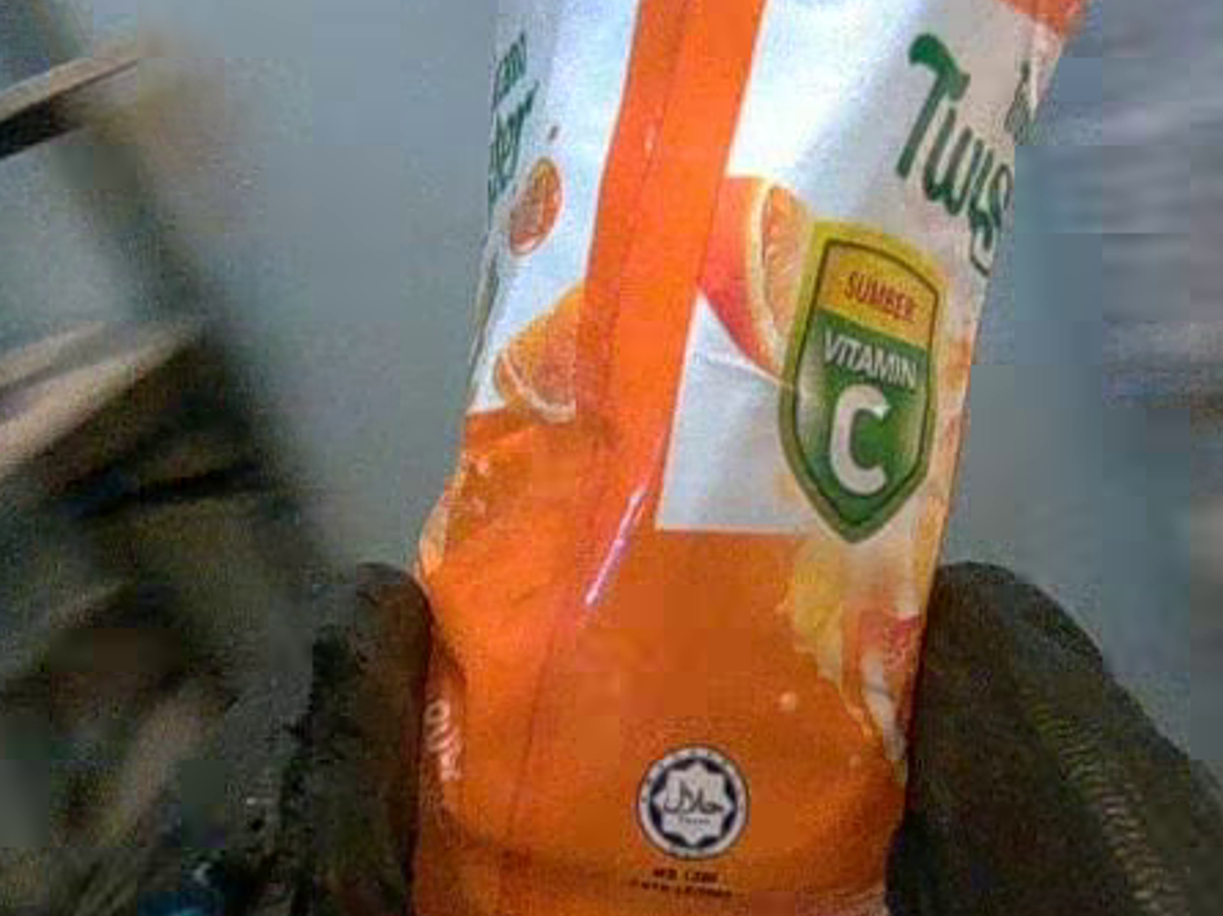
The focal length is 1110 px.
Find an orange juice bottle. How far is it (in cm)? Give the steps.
Position in the image: (728, 407)
Edges: (467, 396), (957, 459)
Span in the image = √((957 − 467)² + (459 − 396)²) = 494 px
Real span ≈ 3.7 cm
Distance from the camera = focal length × real span ÷ span in the image = 1110 × 3.7 ÷ 494 = 8.3 cm
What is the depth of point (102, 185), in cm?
91.2
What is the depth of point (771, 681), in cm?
7.9
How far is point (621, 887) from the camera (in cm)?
8.2
